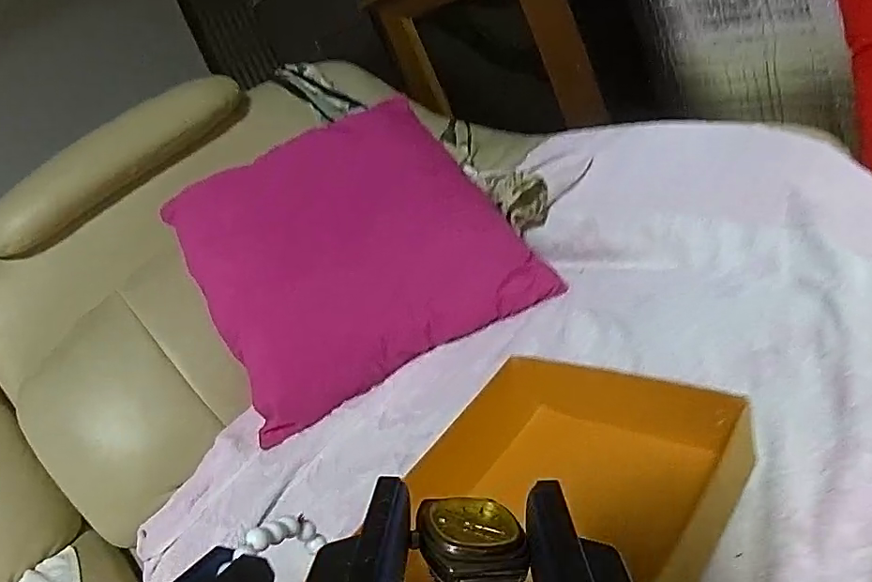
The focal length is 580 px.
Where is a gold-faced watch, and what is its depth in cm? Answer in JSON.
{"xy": [474, 547], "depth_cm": 11.0}
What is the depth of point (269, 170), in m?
0.69
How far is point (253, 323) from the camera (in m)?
0.63
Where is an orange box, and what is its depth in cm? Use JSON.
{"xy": [651, 462], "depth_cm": 38.5}
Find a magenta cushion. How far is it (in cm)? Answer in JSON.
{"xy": [349, 251], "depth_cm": 64.8}
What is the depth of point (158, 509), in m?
0.64
